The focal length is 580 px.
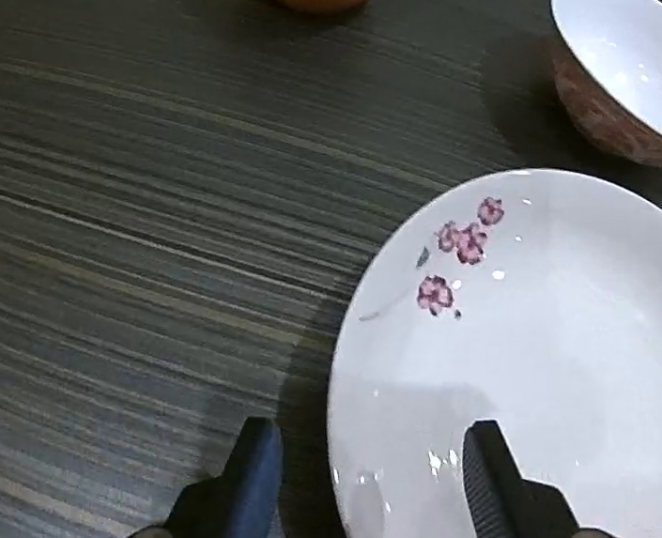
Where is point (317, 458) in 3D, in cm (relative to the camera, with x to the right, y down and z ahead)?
(-0.5, 5.9, 17.2)

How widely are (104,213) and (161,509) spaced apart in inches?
4.05

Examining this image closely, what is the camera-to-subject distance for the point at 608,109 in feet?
0.683

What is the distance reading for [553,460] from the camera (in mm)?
180

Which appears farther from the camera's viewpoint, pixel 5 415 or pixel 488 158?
pixel 488 158

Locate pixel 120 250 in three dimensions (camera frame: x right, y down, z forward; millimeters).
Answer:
(-73, -7, 190)

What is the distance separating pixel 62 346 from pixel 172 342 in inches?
1.46

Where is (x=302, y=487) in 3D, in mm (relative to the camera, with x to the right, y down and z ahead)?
(-9, 67, 168)

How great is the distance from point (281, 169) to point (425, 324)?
0.264 ft

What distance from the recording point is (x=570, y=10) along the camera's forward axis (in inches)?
9.30

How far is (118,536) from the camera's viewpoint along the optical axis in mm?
150

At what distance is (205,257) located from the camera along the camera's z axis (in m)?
0.195

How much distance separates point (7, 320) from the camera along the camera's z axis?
171mm

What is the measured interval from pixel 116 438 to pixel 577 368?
161 mm

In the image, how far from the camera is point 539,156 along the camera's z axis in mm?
245

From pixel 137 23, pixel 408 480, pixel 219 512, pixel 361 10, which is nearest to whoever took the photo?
pixel 219 512

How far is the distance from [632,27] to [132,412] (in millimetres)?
290

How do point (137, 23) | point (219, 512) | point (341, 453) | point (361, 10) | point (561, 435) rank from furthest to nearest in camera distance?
point (361, 10) > point (137, 23) > point (561, 435) > point (341, 453) > point (219, 512)

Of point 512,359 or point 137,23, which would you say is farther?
point 137,23

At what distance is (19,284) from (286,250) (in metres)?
0.096

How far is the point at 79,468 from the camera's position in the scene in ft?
0.514

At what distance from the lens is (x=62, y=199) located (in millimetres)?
194

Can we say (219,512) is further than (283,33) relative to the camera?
No
